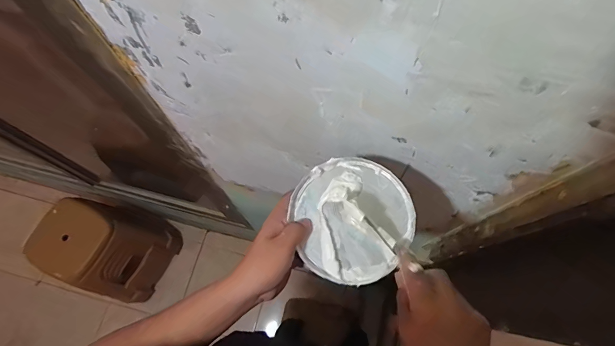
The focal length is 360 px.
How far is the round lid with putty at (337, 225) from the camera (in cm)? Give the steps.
Opposite edges: (286, 217), (416, 217)
Physical span ~ 16.2 cm
Span in the image = 416 - 286 = 130 px
Distance from the camera = focal length * physical span / span in the image = 360 * 16.2 / 130 = 44.9 cm
